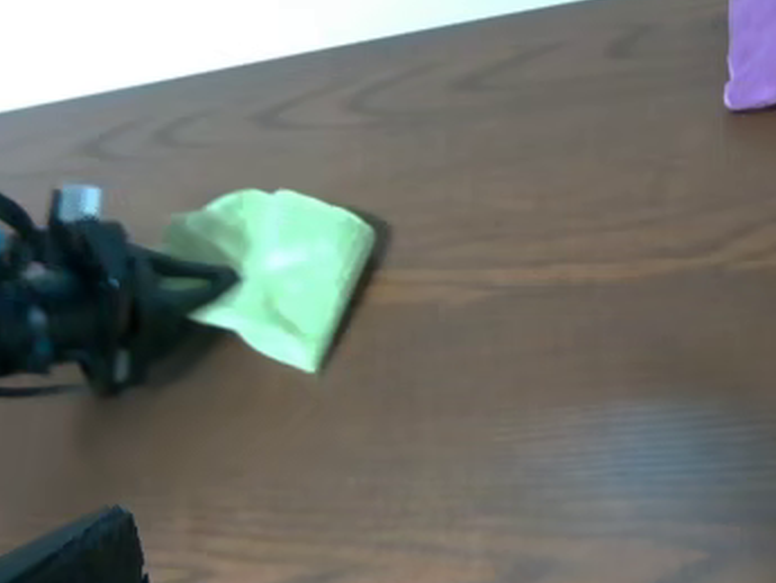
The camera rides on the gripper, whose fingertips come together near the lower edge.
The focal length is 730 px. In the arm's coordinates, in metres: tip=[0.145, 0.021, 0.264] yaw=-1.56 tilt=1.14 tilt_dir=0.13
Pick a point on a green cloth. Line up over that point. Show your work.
Green cloth: at (293, 241)
Where the gripper would land: below the picture
Gap right in the picture ≈ -0.202 m
Gap up in the picture ≈ 0.321 m
Picture right, in the arm's axes = (cos(yaw), sin(yaw)) = (cos(-1.56), sin(-1.56)) = (0.011, -1.000)
Picture up, in the arm's axes = (-sin(yaw), cos(yaw)) = (1.000, 0.011)
Move = gap right · picture right + gap up · picture up = -0.202 · (0.011, -1.000) + 0.321 · (1.000, 0.011) = (0.319, 0.206) m
Goal = tip + move = (0.145, 0.021) + (0.319, 0.206) = (0.464, 0.227) m
Length of the move = √(0.319² + 0.206²) = 0.380 m
Lined up already (within 0.02 m)? 0.380 ≥ 0.02, so no
